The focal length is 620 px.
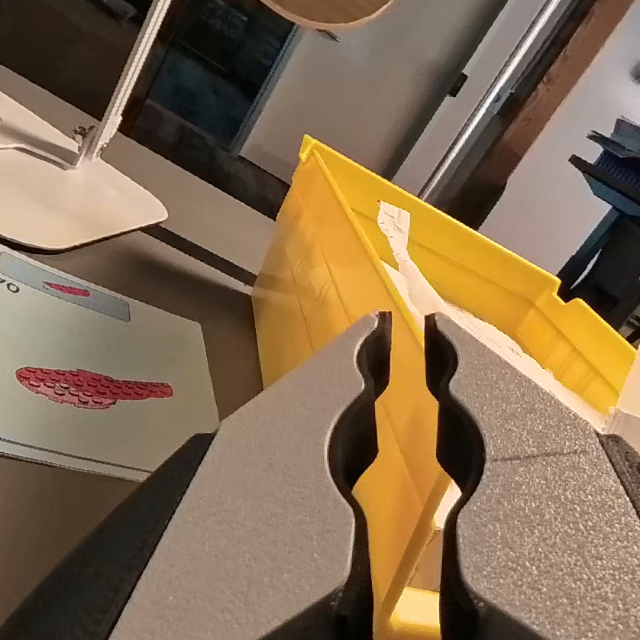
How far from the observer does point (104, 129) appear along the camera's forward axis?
0.392 metres

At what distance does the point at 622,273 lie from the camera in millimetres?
2400

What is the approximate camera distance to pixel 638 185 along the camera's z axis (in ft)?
7.075

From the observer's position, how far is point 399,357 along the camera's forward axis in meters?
0.171

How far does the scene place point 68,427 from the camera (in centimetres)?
21.8

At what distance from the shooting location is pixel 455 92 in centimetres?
389.5

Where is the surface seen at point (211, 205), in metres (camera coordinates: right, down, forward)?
(-0.076, -0.085, 0.510)

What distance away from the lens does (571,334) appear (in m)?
0.394

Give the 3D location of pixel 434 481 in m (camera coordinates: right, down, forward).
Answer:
(0.027, 0.037, 0.135)

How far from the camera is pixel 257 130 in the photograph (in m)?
3.987

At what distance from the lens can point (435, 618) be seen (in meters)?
0.145

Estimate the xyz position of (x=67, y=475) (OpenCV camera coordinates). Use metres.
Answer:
(-0.074, 0.049, 0.200)
